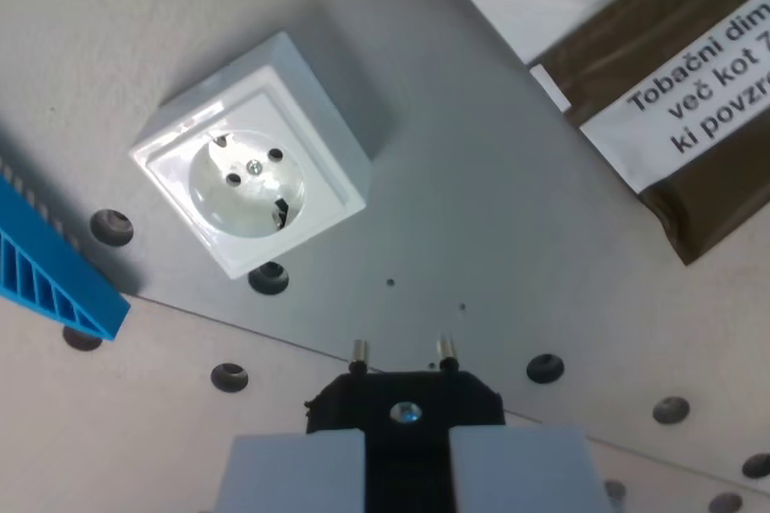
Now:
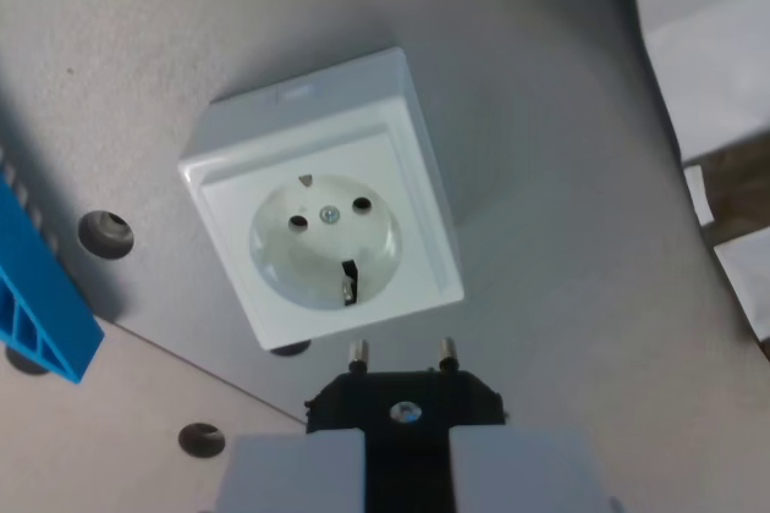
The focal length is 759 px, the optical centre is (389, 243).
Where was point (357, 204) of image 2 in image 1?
[272, 155]
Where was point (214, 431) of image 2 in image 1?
[238, 372]
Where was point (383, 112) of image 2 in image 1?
[260, 78]
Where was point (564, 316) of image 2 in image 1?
[480, 214]
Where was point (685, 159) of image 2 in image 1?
[526, 62]
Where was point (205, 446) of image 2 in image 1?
[234, 383]
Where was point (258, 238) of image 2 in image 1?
[199, 194]
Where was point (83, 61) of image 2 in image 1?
[60, 99]
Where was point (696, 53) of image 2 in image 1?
out of view
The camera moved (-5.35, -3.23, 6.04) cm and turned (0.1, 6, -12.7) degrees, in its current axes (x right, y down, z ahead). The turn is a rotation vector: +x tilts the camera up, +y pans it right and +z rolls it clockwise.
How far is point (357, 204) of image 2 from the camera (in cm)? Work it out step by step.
Same point in image 1: (272, 155)
Lens distortion: small
Without the rotation = (272, 155) rotated by (-0.1, -6, 12.7) degrees = (212, 122)
Parallax in x = 212 − 357 = -145 px
Pixels from centre = 212 − 389 = -177 px
Depth = (focal length × move right − pixels from centre × move ahead) ÷ parallax = (759 × (-5.35) − (-177) × 6.04) ÷ (-145) = (-4060.65 − (-1069.08)) ÷ (-145) = -2991.57 ÷ (-145) = 20.6 cm
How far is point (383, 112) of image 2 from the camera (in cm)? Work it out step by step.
Same point in image 1: (260, 78)
Lens distortion: small
Without the rotation = (260, 78) rotated by (-0.1, -6, 12.7) degrees = (218, 42)
Parallax in x = 218 − 383 = -165 px
Pixels from centre = 218 − 389 = -171 px
Depth = (focal length × move right − pixels from centre × move ahead) ÷ parallax = (759 × (-5.35) − (-171) × 6.04) ÷ (-165) = (-4060.65 − (-1032.84)) ÷ (-165) = -3027.81 ÷ (-165) = 18.4 cm
